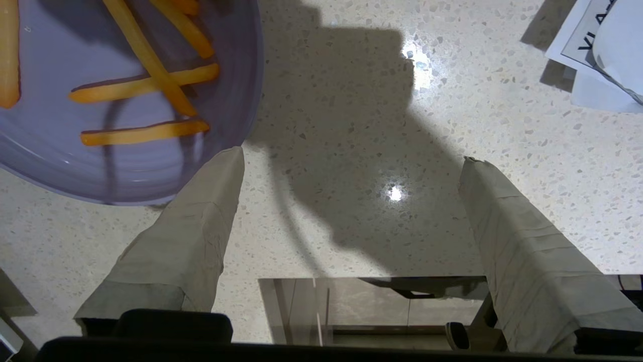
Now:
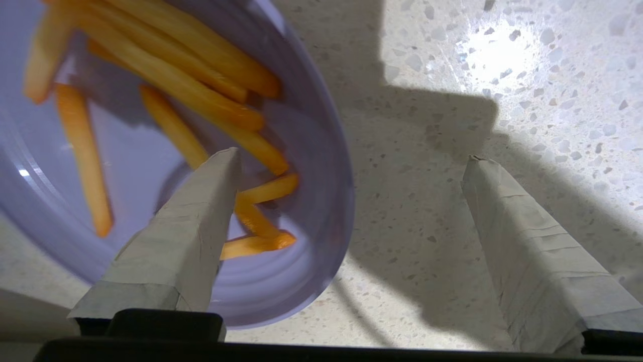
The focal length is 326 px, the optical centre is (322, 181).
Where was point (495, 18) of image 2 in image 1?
out of view
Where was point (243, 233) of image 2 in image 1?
[149, 121]
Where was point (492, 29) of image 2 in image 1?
out of view
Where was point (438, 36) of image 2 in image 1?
out of view
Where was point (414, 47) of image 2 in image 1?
out of view
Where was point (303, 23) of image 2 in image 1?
out of view
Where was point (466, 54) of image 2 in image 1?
out of view
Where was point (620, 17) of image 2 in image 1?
out of view
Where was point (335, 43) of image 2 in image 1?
out of view
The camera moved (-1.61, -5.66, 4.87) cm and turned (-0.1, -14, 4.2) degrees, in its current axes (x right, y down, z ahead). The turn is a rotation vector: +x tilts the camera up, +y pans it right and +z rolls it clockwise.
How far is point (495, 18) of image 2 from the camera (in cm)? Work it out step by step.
In image 1: out of view, so can't triangulate
Depth ≈ 10.3 cm
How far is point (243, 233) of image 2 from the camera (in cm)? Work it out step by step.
In image 1: (149, 121)
Lens distortion: small
With the camera's turn undone = (149, 121) rotated by (0.1, 14, -4.2) degrees = (237, 135)
Disparity in y = 135 - 233 = -98 px
Pixels from centre = 135 - 181 = -46 px
Depth = (focal length × move down - pixels from centre × move ahead) / disparity = (326 × (-5.66) - (-46) × 4.87) / (-98) = (-1845.16 - (-224.02)) / (-98) = -1621.14 / (-98) = 16.5 cm
